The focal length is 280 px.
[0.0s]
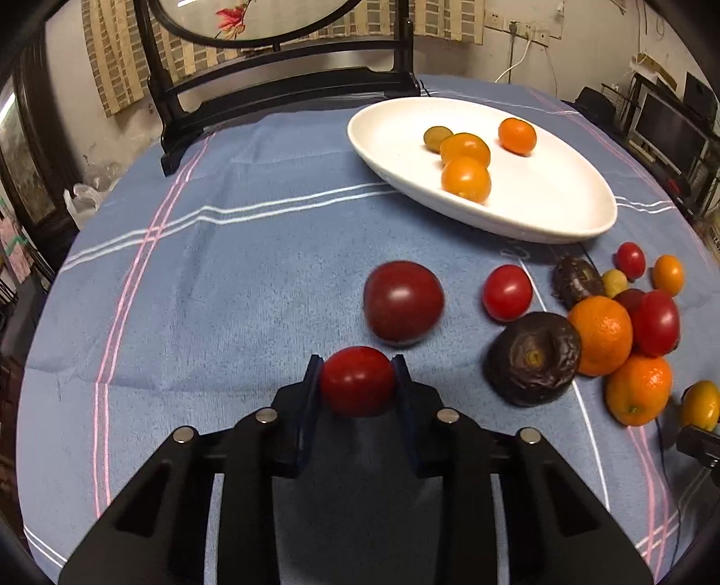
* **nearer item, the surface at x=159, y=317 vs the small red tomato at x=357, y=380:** The small red tomato at x=357, y=380
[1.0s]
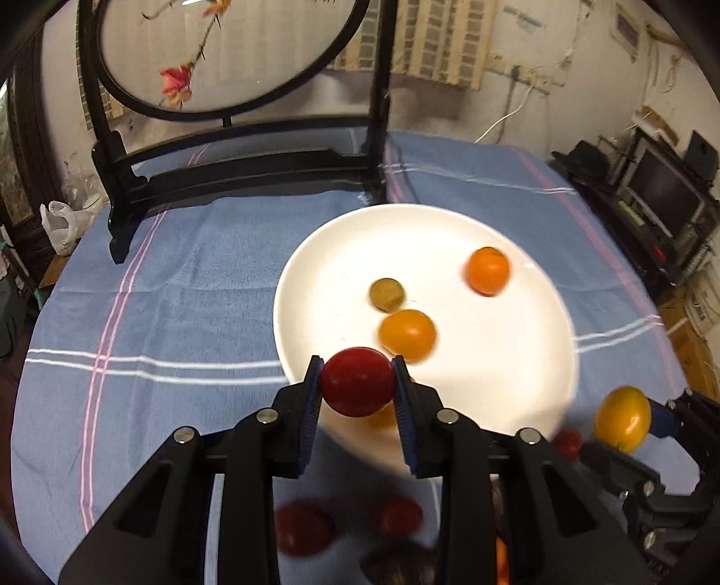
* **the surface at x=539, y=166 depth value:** 47.6 cm
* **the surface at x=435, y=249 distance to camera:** 27.3 cm
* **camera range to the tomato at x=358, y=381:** 10.4 cm
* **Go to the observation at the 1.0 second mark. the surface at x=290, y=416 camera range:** 8.1 cm
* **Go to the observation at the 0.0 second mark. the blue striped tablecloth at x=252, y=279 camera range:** 16.1 cm
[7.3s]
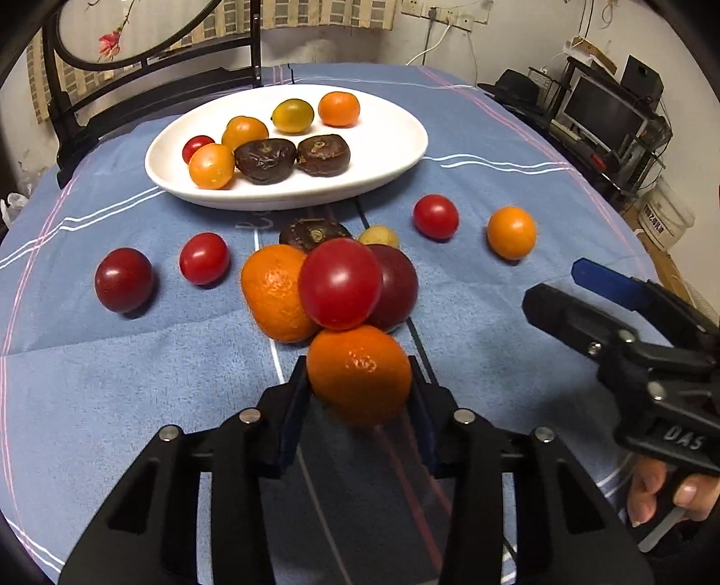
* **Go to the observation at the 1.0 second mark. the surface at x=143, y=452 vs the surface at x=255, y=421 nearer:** The surface at x=255, y=421
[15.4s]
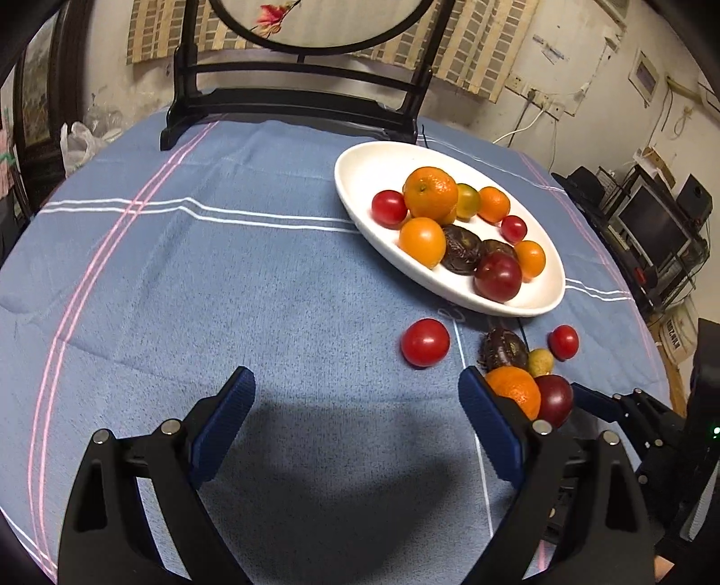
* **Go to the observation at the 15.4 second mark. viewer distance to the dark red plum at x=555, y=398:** 13.2 cm
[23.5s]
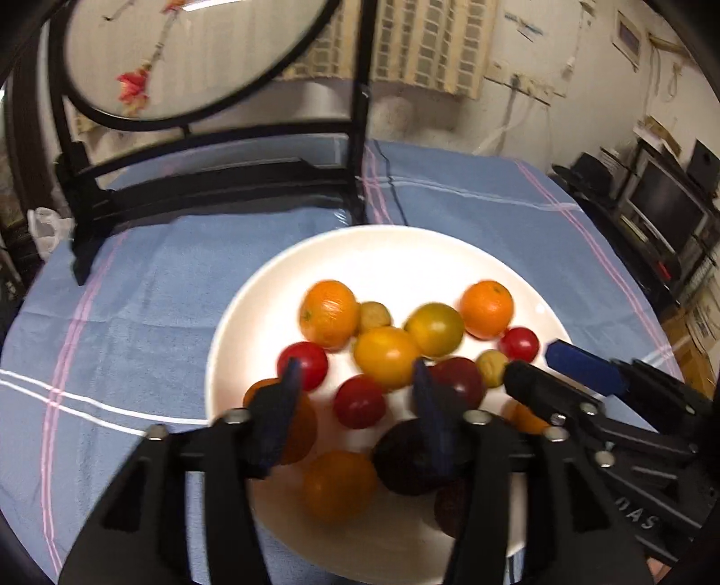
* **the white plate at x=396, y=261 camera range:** 23.2 cm
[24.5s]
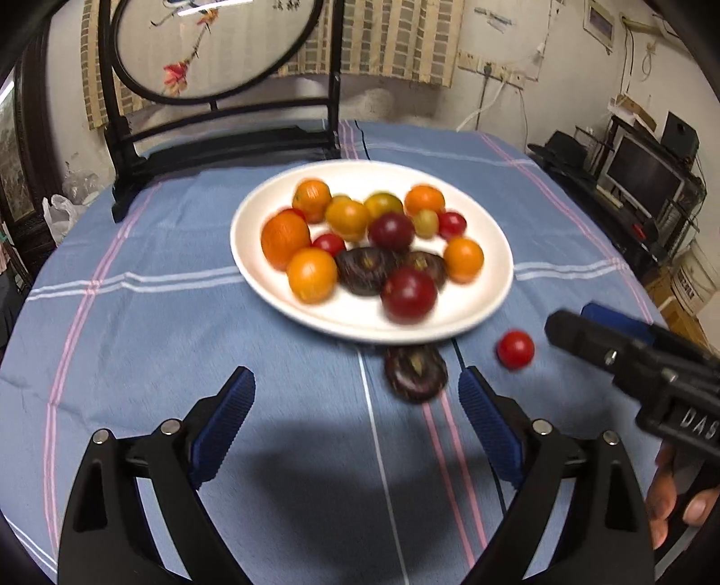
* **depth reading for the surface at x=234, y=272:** 23.0 cm
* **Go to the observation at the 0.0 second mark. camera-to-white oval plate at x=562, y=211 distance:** 18.1 cm
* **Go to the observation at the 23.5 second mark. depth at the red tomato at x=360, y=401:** 13.8 cm
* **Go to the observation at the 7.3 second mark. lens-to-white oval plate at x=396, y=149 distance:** 22.7 cm
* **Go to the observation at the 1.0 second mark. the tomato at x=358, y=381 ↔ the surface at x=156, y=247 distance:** 29.9 cm
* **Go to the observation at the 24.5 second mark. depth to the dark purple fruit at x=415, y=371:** 16.3 cm
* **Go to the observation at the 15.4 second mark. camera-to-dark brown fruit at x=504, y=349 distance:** 16.5 cm
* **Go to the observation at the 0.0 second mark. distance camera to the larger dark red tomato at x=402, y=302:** 11.0 cm
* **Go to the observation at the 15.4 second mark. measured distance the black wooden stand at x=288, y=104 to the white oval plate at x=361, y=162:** 17.7 cm
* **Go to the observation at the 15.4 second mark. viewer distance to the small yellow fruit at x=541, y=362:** 16.7 cm
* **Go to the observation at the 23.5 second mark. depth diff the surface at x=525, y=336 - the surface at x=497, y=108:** -58.6 cm
